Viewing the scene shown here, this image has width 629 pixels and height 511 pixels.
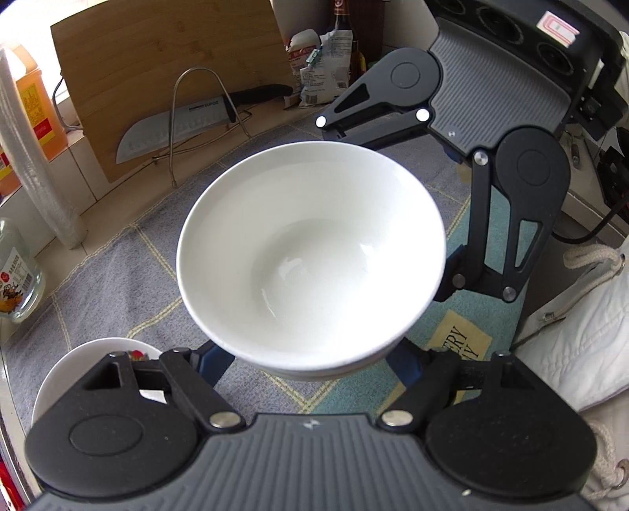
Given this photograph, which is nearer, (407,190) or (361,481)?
(361,481)

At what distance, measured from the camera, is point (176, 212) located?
0.33 meters

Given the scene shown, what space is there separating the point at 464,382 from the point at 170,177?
15.56 inches

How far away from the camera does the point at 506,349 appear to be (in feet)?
0.71

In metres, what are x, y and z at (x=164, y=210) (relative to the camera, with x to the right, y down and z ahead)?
(-0.183, -0.067, 0.329)

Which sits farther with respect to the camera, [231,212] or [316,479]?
[231,212]

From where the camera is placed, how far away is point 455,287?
0.13 meters

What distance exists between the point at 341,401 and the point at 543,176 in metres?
0.19

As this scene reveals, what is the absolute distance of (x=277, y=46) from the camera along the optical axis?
1.273ft

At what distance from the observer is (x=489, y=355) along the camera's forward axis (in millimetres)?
213

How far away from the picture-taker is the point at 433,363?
9.2 centimetres

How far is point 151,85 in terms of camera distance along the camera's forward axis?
0.921 ft

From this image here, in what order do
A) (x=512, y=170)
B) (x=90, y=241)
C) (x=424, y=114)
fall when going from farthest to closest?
1. (x=90, y=241)
2. (x=424, y=114)
3. (x=512, y=170)

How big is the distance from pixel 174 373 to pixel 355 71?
0.61m

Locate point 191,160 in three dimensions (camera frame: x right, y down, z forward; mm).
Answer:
(-180, -156, 398)

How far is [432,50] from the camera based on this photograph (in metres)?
0.12

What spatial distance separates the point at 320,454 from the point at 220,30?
48.0 centimetres
